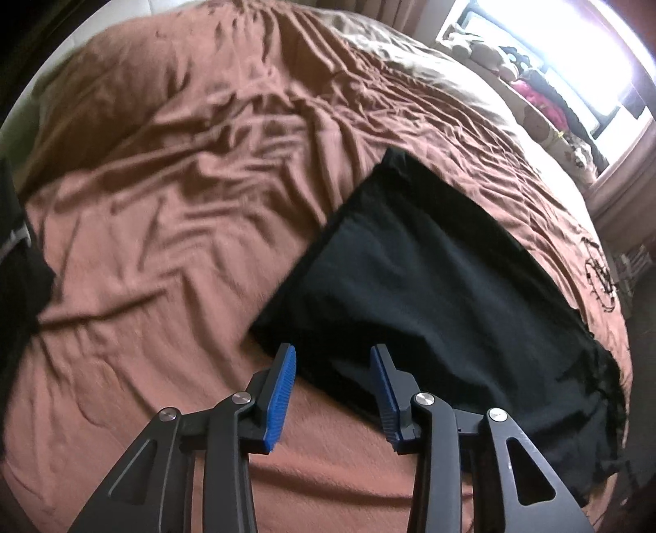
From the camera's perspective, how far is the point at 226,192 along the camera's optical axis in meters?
0.205

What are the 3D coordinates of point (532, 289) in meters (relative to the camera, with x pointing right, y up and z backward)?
(0.263, -0.008, -0.247)

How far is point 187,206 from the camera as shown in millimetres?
191

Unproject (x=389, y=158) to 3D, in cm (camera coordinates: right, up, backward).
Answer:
(6.7, 13.8, -24.8)

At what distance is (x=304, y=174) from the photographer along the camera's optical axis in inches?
9.06

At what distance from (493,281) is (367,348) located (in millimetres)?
175

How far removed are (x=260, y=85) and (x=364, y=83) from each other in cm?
27.2

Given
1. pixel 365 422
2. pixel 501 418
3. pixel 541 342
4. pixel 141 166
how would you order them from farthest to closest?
pixel 541 342 > pixel 141 166 > pixel 365 422 > pixel 501 418

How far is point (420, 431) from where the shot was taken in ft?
0.209

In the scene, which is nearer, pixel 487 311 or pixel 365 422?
pixel 365 422

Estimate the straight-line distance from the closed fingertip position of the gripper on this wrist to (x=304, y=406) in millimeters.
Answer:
50

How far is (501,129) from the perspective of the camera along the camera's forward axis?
1.518 feet

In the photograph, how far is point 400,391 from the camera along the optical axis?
79 mm

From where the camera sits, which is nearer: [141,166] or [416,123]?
[141,166]

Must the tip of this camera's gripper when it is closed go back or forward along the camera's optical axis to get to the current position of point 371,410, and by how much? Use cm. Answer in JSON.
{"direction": "forward", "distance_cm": 2.6}

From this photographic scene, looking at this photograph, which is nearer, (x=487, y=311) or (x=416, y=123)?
(x=487, y=311)

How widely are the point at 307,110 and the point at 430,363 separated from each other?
1.069 ft

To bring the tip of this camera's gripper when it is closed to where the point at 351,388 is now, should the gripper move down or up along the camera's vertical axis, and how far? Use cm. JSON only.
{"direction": "down", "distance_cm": 3.6}

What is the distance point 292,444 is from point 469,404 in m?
0.150

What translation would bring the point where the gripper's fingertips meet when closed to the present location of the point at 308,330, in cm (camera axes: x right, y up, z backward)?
(-1.4, 0.2, -4.1)

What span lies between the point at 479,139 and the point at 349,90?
32.3 cm

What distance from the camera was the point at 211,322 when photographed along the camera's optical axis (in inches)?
6.08

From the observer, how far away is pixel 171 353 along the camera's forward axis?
0.449 feet

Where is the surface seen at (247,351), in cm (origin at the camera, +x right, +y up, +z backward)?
(-5.2, -4.4, -15.3)

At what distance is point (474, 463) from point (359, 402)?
0.364 ft

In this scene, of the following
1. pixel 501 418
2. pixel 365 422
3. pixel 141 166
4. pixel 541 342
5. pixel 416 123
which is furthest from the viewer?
pixel 416 123

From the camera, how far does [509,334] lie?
0.216 m
